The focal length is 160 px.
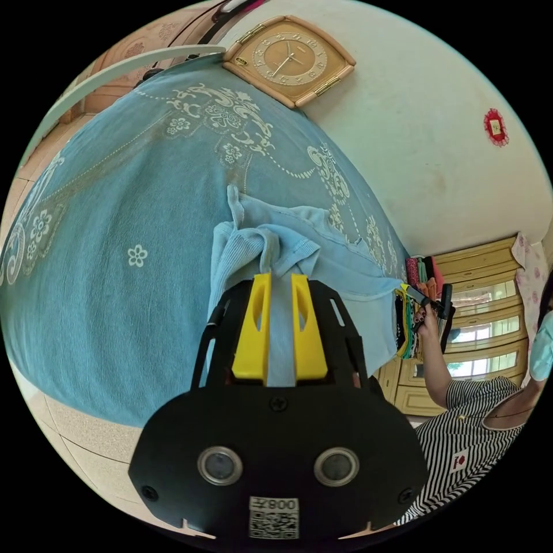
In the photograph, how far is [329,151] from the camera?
55.0cm

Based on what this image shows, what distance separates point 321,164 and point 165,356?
2.157ft

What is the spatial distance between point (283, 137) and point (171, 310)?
0.507m

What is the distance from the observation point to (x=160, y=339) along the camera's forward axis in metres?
0.141

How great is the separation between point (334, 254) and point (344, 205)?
0.264m

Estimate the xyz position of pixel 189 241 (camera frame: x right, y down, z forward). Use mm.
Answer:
(-110, -49, 180)

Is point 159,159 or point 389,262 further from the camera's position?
point 389,262

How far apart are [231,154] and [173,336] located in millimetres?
310

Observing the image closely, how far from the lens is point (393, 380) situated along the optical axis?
4.795 ft

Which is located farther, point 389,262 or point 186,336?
point 389,262

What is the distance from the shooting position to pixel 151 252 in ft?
0.485

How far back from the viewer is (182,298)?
6.52 inches

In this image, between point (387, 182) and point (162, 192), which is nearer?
point (162, 192)

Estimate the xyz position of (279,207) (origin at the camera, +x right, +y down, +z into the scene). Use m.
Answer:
(0.001, -0.138, 0.287)

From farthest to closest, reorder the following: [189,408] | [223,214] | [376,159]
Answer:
[376,159] → [223,214] → [189,408]

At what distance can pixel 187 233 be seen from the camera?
179 mm

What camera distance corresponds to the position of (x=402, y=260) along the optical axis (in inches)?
49.11

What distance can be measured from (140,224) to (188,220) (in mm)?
62

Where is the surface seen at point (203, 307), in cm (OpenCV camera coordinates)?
(-9.0, 3.2, 17.9)

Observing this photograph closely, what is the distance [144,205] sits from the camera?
0.468 feet

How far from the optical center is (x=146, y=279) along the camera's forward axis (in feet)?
0.463

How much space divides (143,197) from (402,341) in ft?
3.759

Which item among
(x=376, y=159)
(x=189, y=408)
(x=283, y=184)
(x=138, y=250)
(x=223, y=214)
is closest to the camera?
(x=189, y=408)
